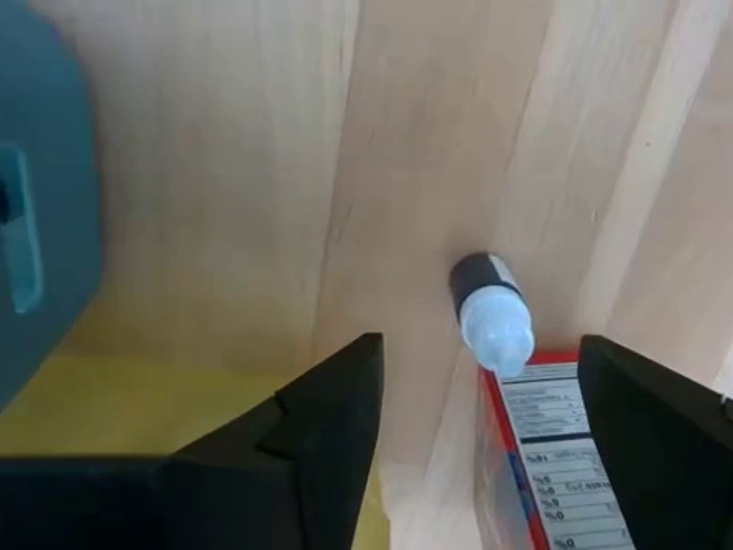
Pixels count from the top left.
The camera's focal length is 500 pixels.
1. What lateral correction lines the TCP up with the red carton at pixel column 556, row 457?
Right 1.7 cm
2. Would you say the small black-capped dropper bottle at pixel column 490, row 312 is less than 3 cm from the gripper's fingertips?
Yes
